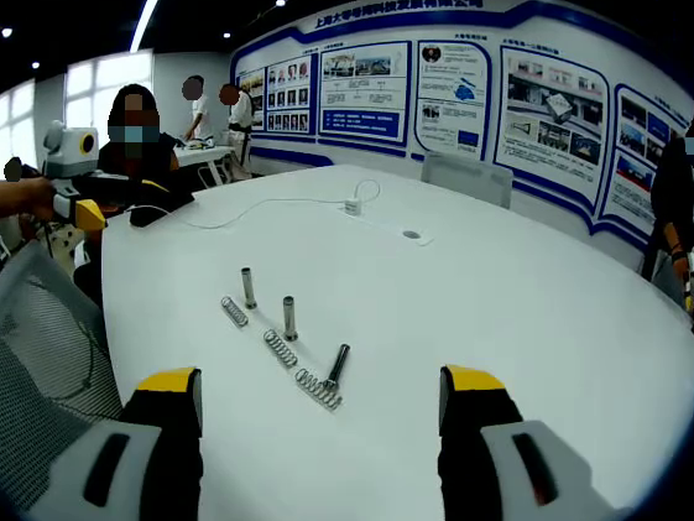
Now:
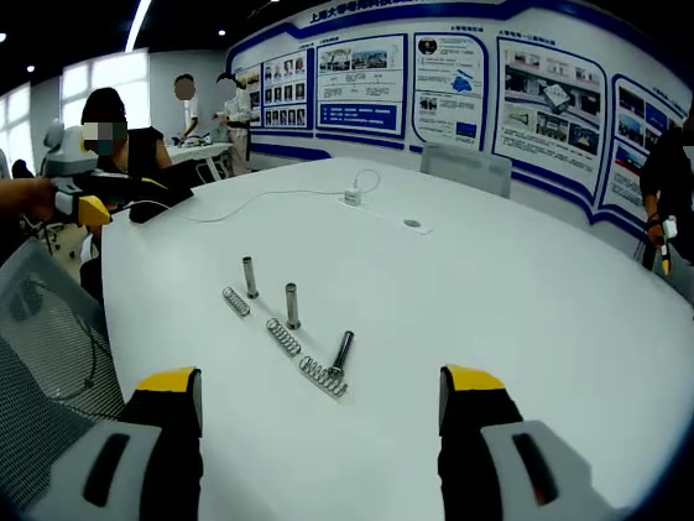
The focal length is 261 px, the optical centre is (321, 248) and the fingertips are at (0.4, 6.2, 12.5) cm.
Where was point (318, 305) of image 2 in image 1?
[315, 315]
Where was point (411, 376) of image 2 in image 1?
[407, 388]
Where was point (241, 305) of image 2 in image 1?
[239, 315]
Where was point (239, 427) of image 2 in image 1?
[237, 434]
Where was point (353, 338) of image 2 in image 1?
[349, 351]
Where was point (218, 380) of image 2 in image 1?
[217, 388]
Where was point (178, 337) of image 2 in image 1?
[177, 344]
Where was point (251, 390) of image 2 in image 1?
[248, 400]
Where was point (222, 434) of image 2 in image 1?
[220, 441]
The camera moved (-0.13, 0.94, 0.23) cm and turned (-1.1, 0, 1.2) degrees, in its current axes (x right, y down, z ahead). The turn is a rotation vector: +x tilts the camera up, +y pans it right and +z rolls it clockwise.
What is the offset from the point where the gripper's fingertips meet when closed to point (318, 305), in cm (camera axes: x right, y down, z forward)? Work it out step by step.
Match in image 1: (315, 315)
Lens distortion: small
Without the rotation = (315, 315) rotated by (1.1, 0, -1.2) degrees = (316, 310)
Shift in y = 310 − 305 = 5 px, too small to triangulate
Estimated depth ≈ 33.0 cm
Right of the camera = (x − centre x) × depth ÷ focal length = (318 − 321) × 33.0 ÷ 261 = -0.4 cm
Down from the camera = (y − centre y) × depth ÷ focal length = (305 − 248) × 33.0 ÷ 261 = 7.2 cm
Offset = (right, down, depth) − fingertips = (-0.4, 7.2, 33.0) − (0.4, 6.2, 12.5) = (-0.8, 1.0, 20.5) cm
Is that point where the fingertips would close? no
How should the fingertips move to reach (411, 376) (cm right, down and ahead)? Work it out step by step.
Match in image 1: (407, 388)
Lens distortion: too large to triangulate
Estimated depth ≈ 23.0 cm
Right of the camera ≈ 9.1 cm
Down from the camera ≈ 13.0 cm
Offset = (right, down, depth) − fingertips = (9.1, 13.0, 23.0) − (0.4, 6.2, 12.5) = (8.7, 6.8, 10.5) cm
Is that point where the fingertips would close? no
